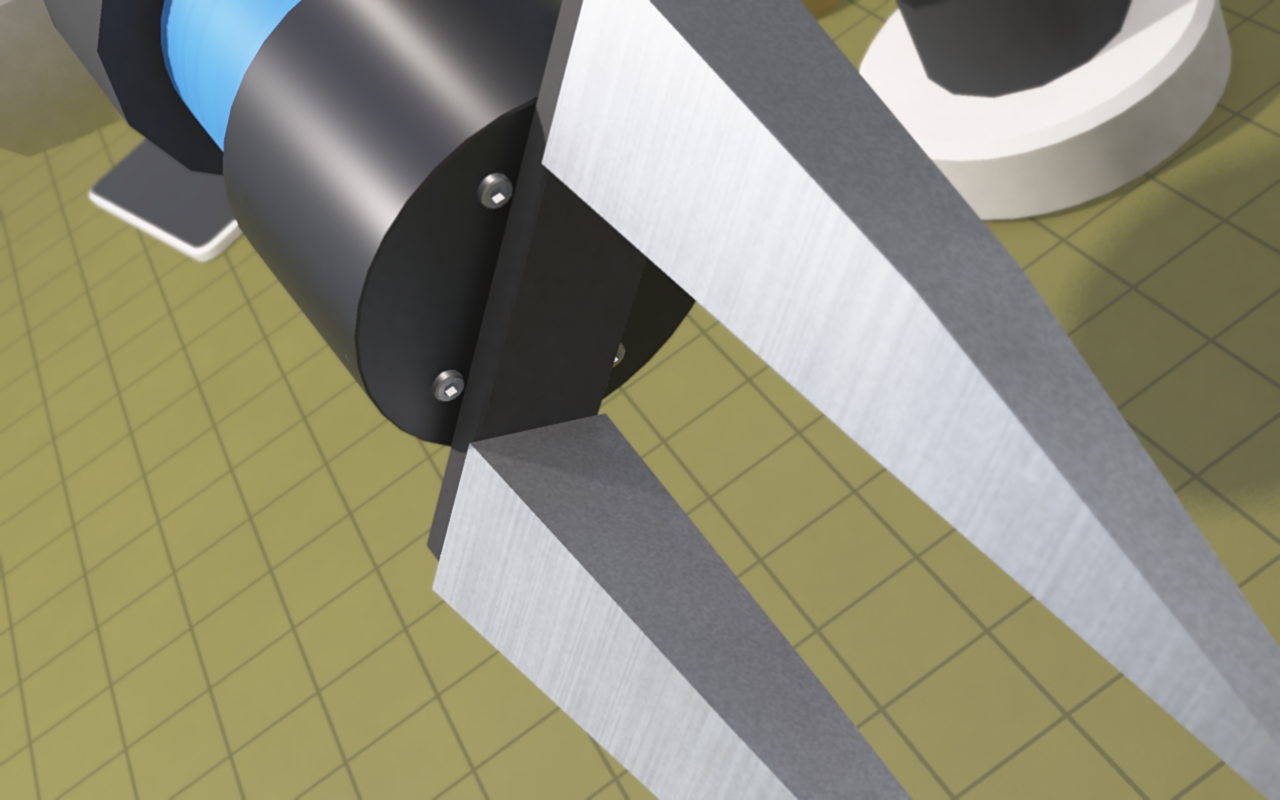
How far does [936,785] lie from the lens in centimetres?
41.6

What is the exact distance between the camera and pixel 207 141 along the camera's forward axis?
0.297 metres

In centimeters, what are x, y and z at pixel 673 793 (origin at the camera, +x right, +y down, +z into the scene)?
(0.5, 5.4, 22.3)

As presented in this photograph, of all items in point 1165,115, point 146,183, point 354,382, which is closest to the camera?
point 1165,115

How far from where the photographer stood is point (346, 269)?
0.222 m

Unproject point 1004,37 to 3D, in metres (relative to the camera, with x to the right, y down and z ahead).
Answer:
(0.117, -0.117, 0.520)

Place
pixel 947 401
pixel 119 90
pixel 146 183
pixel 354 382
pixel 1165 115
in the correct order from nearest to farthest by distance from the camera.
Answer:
1. pixel 947 401
2. pixel 119 90
3. pixel 1165 115
4. pixel 354 382
5. pixel 146 183

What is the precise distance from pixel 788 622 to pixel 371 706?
14.6 centimetres

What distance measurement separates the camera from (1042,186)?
0.529 m

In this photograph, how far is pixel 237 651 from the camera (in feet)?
1.893

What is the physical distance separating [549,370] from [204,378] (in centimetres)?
50.3

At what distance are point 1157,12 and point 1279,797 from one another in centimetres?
42.8

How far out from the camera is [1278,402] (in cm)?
44.9

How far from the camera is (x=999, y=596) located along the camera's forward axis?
447 mm

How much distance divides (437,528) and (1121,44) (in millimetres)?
357

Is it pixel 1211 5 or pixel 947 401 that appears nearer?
pixel 947 401

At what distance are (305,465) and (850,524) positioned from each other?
24.4cm

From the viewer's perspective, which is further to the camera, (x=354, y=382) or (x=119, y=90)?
(x=354, y=382)

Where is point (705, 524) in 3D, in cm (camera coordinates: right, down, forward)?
(2.1, 4.0, 51.6)

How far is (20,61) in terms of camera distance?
0.313 meters

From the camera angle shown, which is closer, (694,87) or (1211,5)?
(694,87)

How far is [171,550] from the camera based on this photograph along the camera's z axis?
63.7 centimetres

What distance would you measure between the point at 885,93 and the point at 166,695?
334 mm
